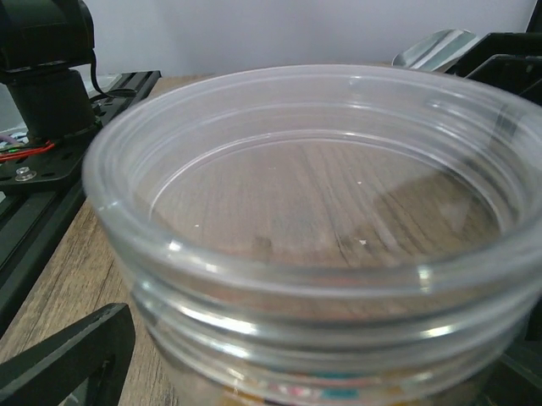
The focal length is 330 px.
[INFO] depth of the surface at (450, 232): 8 inches.
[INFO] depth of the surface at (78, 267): 8 inches.
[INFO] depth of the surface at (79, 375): 3 inches.
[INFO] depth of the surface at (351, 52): 24 inches.
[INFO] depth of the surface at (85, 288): 7 inches.
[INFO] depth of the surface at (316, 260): 8 inches.
